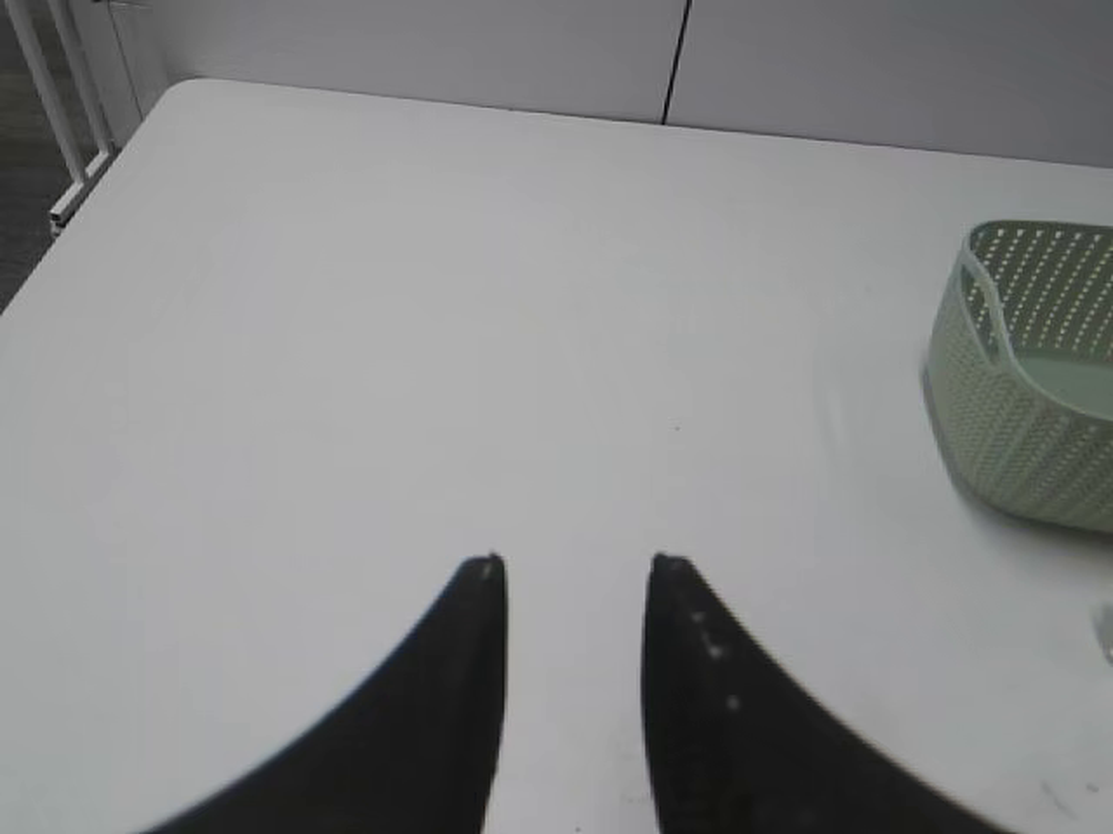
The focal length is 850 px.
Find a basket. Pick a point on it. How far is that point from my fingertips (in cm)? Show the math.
Where the fingertips would meet: at (576, 641), depth ≈ 12.0 cm
Basket: at (1028, 402), depth ≈ 33.5 cm
Forward = object depth − fingertip depth = 33.5 − 12.0 = 21.5 cm
Right of the fingertips ≈ 18.1 cm
Down from the fingertips ≈ -3.0 cm
Straight-line distance = √(forward² + right² + down²) = √(21.5² + 18.1² + (-3.0)²) = 28.3 cm
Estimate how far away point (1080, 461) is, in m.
0.340
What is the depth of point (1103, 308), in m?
0.440
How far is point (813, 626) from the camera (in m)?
0.355
